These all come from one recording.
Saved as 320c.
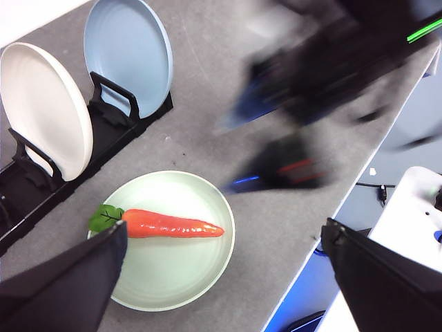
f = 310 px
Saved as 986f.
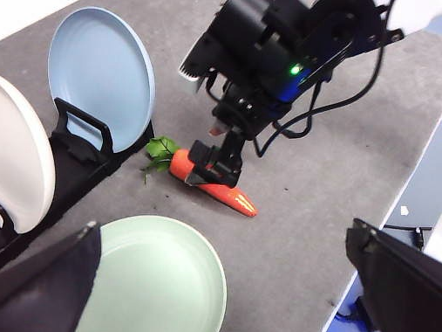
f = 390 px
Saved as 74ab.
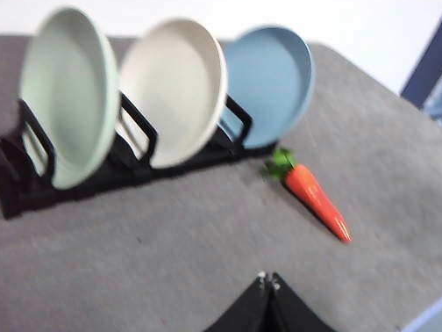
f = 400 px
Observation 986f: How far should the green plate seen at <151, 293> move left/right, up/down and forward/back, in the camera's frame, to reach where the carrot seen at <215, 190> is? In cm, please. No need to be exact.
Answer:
right 7 cm, up 11 cm and forward 7 cm
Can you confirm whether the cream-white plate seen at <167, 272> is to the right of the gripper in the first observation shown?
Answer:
no
